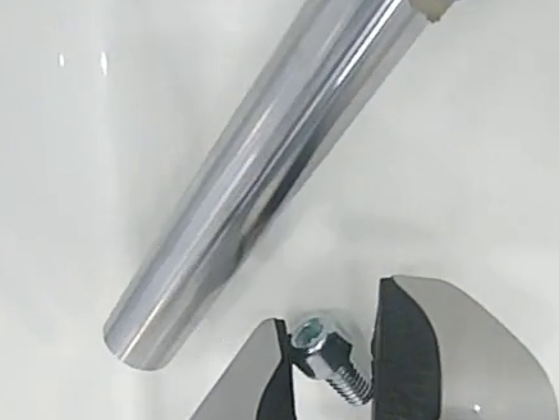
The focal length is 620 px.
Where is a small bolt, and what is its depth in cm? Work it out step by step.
Pixel: (325, 346)
Edge pixels: (310, 316), (344, 400)
Apparent size = √((344 - 310)² + (400 - 316)²) = 91 px
Physical size ≈ 2.0 cm
Depth = focal length × physical size / apparent size = 620 × 2.0 / 91 = 13.6 cm
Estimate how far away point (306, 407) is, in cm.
15.3
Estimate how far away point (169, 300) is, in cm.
13.0
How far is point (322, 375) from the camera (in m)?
0.14
